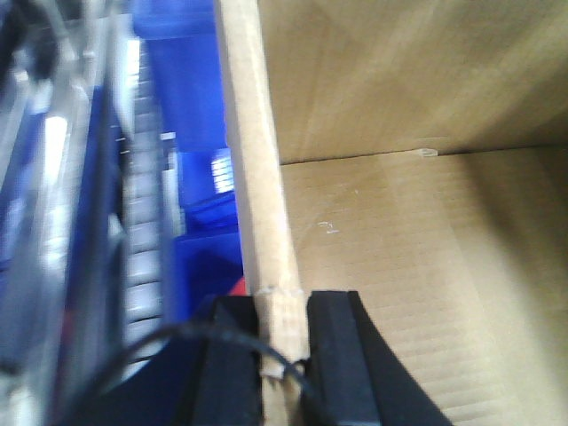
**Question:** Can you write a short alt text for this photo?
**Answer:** Close-up of a tan, box-like edge above a dark gripper, with blurred blue and grey shapes to the left.

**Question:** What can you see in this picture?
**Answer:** I can see the tan cardboard-like edge and inside of what looks like an open box up close, with dark gripper parts at the bottom and blurry blue and grey shapes on the left.

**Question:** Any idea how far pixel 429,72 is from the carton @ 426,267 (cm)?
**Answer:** ~13.8 cm

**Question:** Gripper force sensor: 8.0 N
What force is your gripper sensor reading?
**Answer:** My gripper force sensor reads 8.0 N.

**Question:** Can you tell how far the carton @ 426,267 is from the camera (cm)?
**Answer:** ~32.0 cm

